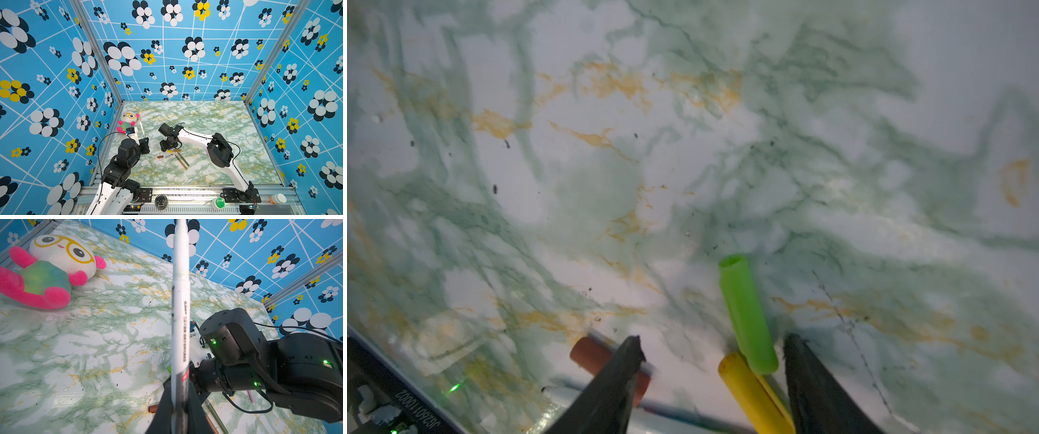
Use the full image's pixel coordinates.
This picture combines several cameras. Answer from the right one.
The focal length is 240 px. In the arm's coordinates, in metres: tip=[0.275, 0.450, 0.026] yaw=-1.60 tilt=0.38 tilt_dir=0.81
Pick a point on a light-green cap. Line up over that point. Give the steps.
Light-green cap: pixel (745, 316)
Where the gripper would land: (717, 330)
Gap right in the image ~ 0.014 m
Gap up in the image ~ 0.014 m
Image right, in the arm's axes = (cos(yaw), sin(yaw)) = (cos(-1.60), sin(-1.60)) = (-0.029, -1.000)
Image up, in the arm's axes = (-sin(yaw), cos(yaw)) = (1.000, -0.029)
Move = gap right * image right + gap up * image up = 0.014 * (-0.029, -1.000) + 0.014 * (1.000, -0.029) = (0.014, -0.014) m
Goal = tip + move = (0.275, 0.450) + (0.014, -0.014) = (0.289, 0.436) m
Length of the move = sqrt(0.014**2 + (-0.014)**2) = 0.01980 m
Lined up to begin with (within 0.02 m)? 0.01980 < 0.02, so yes
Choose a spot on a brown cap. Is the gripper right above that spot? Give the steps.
Brown cap: pixel (592, 357)
Where the gripper would land: (717, 330)
Gap right in the image ~ -0.062 m
Gap up in the image ~ -0.023 m
Image right, in the arm's axes = (cos(yaw), sin(yaw)) = (cos(-1.60), sin(-1.60)) = (-0.029, -1.000)
Image up, in the arm's axes = (-sin(yaw), cos(yaw)) = (1.000, -0.029)
Move = gap right * image right + gap up * image up = -0.062 * (-0.029, -1.000) + (-0.023) * (1.000, -0.029) = (-0.021, 0.063) m
Goal = tip + move = (0.275, 0.450) + (-0.021, 0.063) = (0.254, 0.513) m
Length of the move = sqrt((-0.021)**2 + 0.063**2) = 0.066 m
Lined up (within 0.02 m)? 0.066 >= 0.02, so no
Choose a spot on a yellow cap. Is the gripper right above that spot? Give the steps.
Yellow cap: pixel (751, 395)
Where the gripper would land: (717, 330)
Gap right in the image ~ 0.017 m
Gap up in the image ~ -0.019 m
Image right, in the arm's axes = (cos(yaw), sin(yaw)) = (cos(-1.60), sin(-1.60)) = (-0.029, -1.000)
Image up, in the arm's axes = (-sin(yaw), cos(yaw)) = (1.000, -0.029)
Move = gap right * image right + gap up * image up = 0.017 * (-0.029, -1.000) + (-0.019) * (1.000, -0.029) = (-0.019, -0.016) m
Goal = tip + move = (0.275, 0.450) + (-0.019, -0.016) = (0.256, 0.434) m
Length of the move = sqrt((-0.019)**2 + (-0.016)**2) = 0.025 m
Lined up (within 0.02 m)? 0.025 >= 0.02, so no
